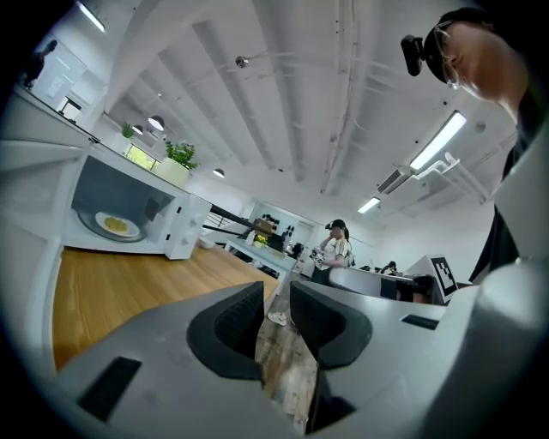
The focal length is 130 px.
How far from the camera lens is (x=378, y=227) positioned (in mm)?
4237

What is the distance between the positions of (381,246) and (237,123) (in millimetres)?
6359

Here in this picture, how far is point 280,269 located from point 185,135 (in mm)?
5901

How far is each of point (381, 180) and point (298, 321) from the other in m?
4.052

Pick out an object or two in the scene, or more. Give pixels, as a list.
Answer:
- plate (117, 226)

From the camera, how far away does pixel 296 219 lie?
218.97 inches

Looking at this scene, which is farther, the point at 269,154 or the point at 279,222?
the point at 279,222

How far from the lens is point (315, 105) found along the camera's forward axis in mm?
2002

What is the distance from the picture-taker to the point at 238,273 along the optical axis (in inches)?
23.42

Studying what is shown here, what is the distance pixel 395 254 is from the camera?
9.991 ft

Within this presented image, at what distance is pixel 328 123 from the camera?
88.38 inches

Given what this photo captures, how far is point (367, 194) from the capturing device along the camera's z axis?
3.693 metres

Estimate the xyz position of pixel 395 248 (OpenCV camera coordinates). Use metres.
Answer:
(3.707, 0.890, 3.146)

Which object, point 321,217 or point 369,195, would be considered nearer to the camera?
point 369,195

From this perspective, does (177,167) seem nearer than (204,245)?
Yes

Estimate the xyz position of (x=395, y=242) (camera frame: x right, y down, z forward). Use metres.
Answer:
(3.799, 0.726, 3.281)

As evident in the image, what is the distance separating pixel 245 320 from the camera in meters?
0.077

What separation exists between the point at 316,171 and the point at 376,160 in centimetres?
201.4
